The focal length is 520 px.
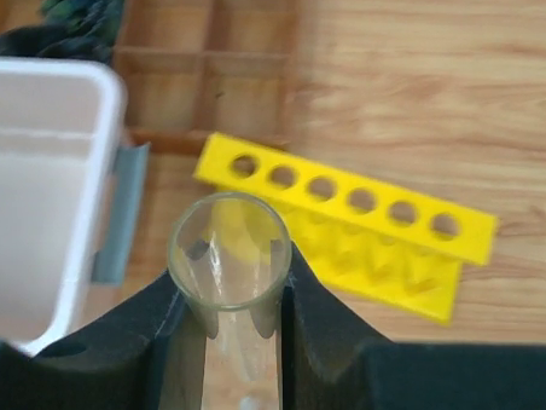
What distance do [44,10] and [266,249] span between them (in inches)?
18.69

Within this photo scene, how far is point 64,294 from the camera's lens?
1.092 ft

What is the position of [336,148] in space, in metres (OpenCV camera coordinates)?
(0.061, -0.056, 0.505)

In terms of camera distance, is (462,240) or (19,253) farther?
(19,253)

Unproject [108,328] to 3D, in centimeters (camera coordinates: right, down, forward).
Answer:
(-2.7, 2.0, 8.5)

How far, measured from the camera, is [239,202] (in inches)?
4.46

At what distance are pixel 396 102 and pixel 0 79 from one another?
0.357 m

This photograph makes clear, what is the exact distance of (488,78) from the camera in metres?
0.517

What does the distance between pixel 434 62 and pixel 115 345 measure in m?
0.514

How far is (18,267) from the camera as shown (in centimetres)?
48.7

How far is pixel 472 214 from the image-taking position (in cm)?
38.5

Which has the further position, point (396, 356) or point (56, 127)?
point (56, 127)

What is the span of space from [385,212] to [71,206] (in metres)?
0.301

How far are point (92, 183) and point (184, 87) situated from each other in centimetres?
20.7

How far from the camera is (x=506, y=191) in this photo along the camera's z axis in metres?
0.483

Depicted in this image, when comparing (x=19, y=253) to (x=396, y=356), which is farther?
(x=19, y=253)

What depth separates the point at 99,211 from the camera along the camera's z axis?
1.155 feet

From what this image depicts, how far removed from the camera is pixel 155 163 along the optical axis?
0.511 meters

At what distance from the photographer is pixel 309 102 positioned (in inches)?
20.54

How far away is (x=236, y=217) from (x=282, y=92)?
16.53 inches

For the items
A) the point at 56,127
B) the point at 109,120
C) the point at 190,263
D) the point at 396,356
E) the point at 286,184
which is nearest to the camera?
the point at 396,356

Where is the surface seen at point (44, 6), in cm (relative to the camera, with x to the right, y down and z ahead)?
(-22.3, -19.3, 49.2)

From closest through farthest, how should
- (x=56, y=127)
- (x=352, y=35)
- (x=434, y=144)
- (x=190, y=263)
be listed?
(x=190, y=263) < (x=56, y=127) < (x=434, y=144) < (x=352, y=35)
